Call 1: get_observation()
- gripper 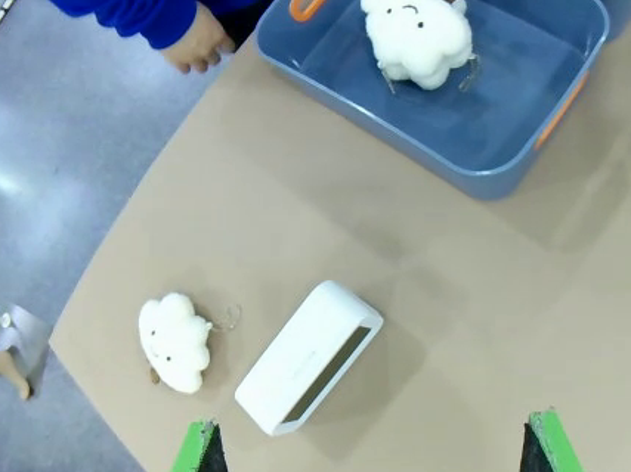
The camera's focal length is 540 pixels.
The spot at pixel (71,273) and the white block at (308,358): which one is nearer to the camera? The white block at (308,358).
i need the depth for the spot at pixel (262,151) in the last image Around 22.1 in.
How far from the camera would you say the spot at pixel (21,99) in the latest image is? Around 89.8 in.
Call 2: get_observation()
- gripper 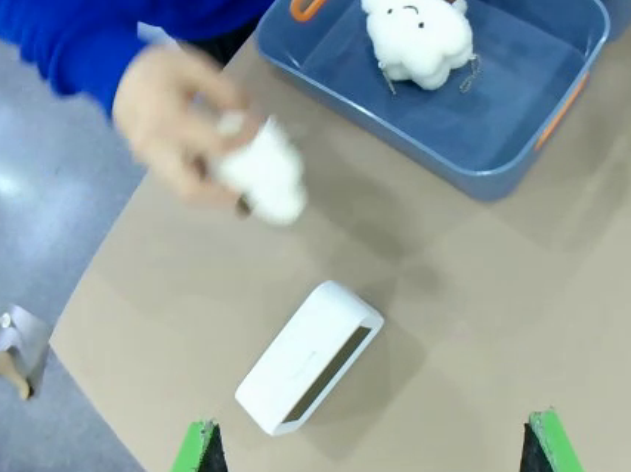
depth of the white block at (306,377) Around 16.4 in.
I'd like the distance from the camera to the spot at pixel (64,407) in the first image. Around 70.0 in.
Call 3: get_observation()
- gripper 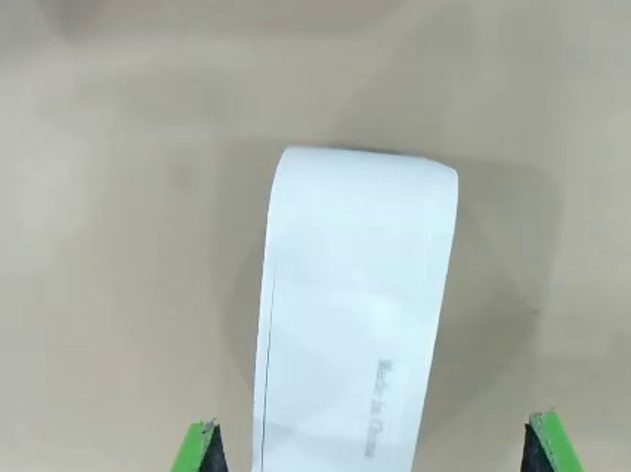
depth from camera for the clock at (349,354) Around 5.2 in.
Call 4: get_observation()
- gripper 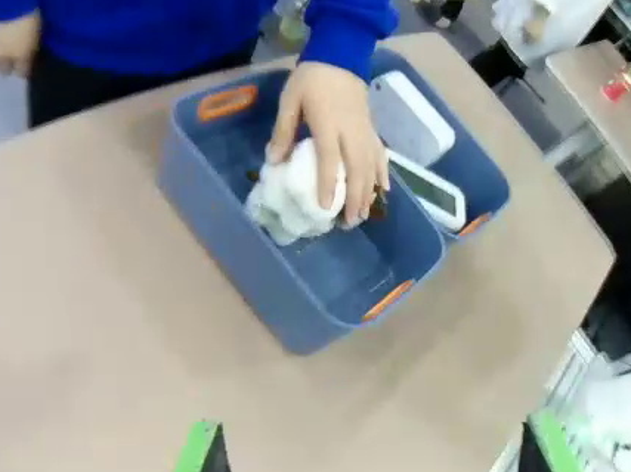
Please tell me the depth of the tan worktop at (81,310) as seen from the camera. Around 17.3 in.
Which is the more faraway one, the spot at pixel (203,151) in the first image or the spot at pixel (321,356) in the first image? The spot at pixel (203,151) in the first image.
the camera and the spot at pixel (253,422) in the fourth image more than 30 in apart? No.
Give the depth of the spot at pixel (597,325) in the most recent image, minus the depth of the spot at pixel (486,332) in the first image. 82.0 in.
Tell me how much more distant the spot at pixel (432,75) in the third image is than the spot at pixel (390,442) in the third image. Around 2.0 in.
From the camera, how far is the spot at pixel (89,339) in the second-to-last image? Around 8.8 in.
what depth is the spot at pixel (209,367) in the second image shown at Around 20.9 in.
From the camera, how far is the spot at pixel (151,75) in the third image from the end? Around 14.8 in.
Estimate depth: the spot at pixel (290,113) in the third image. Around 7.7 in.
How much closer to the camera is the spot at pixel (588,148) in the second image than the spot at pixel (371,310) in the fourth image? 3.4 in.
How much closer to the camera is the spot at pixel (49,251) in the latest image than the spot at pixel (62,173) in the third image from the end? 61.8 in.
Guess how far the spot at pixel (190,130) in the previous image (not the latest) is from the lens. Around 7.9 in.
